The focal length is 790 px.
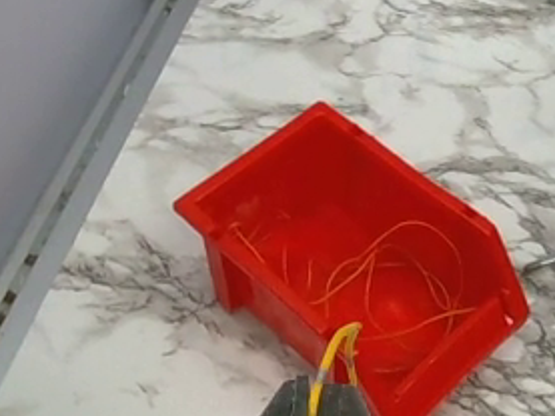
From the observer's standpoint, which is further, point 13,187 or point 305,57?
point 305,57

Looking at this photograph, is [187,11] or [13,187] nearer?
[13,187]

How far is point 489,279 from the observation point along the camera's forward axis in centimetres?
45.2

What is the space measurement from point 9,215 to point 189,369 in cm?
18.9

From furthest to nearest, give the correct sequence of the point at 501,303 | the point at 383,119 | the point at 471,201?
the point at 383,119 > the point at 471,201 > the point at 501,303

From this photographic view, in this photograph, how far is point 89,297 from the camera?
1.676ft

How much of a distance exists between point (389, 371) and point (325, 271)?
8.2cm

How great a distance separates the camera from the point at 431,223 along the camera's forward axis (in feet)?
1.525

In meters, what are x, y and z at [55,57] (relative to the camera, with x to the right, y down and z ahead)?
(-0.161, -0.109, 0.609)

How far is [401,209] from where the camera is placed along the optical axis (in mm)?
480

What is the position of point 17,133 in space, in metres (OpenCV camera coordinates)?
(-0.178, -0.050, 0.571)

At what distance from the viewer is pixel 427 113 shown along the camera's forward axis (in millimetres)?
603

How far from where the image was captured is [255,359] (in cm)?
47.8

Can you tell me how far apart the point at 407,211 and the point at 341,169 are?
57 millimetres

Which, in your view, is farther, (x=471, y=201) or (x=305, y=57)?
(x=305, y=57)

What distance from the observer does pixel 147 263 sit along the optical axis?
0.526 meters

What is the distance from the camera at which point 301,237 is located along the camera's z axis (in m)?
0.526

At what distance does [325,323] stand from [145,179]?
0.221 meters

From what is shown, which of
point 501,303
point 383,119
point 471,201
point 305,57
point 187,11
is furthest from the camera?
point 187,11

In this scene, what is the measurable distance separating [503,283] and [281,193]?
0.151 m

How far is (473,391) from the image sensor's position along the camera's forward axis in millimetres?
457

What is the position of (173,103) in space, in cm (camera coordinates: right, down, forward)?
(-7.7, -7.8, 61.8)

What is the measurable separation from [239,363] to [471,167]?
0.741ft
